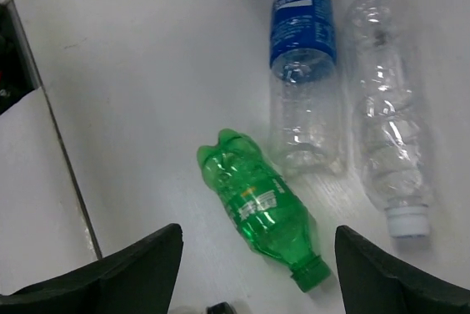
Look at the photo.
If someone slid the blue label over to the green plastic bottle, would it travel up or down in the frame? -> Down.
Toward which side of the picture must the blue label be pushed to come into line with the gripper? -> Left.
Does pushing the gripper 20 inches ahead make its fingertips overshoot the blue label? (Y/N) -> Y.
